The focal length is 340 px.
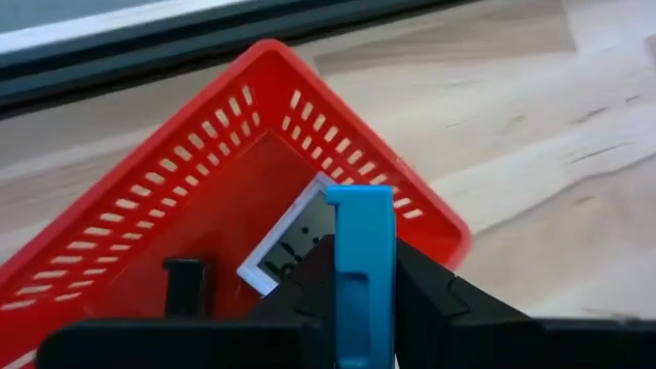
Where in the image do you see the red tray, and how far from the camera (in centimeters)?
(151, 205), 14.2 centimeters

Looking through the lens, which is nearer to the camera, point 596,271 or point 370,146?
point 370,146

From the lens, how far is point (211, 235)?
0.168 m

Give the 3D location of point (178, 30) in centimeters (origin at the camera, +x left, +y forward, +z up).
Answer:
(7.2, 16.2, 7.4)

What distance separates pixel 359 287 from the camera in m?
0.079

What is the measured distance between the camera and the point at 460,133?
199mm

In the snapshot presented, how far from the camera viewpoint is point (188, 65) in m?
0.175

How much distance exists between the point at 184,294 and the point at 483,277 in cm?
15.8

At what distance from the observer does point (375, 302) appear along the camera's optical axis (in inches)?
3.07

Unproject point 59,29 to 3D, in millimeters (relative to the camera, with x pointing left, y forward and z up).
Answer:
(133, 167, 77)

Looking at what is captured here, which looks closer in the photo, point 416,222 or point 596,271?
point 416,222

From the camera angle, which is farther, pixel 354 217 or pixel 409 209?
pixel 409 209

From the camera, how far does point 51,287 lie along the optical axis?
0.411 feet

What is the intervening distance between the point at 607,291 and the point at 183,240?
249 millimetres

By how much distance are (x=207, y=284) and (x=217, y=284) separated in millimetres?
14

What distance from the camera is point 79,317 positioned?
0.505 feet

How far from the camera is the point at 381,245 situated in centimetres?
7.9

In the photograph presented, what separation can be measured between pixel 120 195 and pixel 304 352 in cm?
10.5
